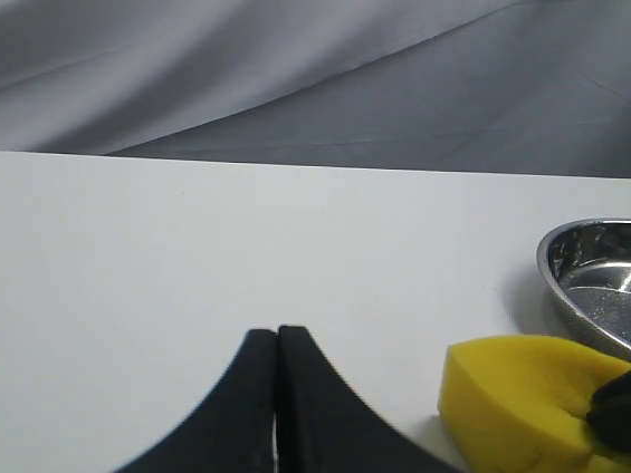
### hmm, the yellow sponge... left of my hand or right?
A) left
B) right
B

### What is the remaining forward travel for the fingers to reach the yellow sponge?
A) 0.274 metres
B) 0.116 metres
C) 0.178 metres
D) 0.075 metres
B

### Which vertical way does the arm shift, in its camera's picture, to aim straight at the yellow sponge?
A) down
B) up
A

